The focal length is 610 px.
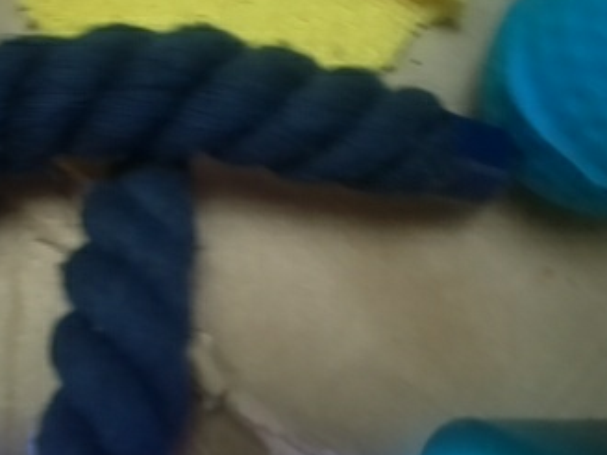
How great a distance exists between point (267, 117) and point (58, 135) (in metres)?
0.029

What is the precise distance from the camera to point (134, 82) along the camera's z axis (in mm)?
80

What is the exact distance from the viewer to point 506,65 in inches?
3.97

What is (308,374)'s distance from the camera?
0.105 metres

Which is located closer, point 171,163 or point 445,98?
point 171,163

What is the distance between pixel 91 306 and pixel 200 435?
2.9 centimetres

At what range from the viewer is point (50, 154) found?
81mm

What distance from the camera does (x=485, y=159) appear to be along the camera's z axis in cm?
9.9

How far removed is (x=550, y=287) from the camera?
4.62 inches

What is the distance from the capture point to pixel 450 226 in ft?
0.381

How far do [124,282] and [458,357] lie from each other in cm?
6.2

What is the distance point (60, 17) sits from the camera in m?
0.106

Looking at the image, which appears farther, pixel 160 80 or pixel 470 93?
pixel 470 93

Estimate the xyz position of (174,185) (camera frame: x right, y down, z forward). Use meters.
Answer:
(-0.018, -0.006, 0.086)

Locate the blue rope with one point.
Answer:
(119, 346)

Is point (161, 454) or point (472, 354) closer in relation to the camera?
point (161, 454)

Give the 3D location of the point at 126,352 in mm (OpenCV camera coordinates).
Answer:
(-22, 16, 74)
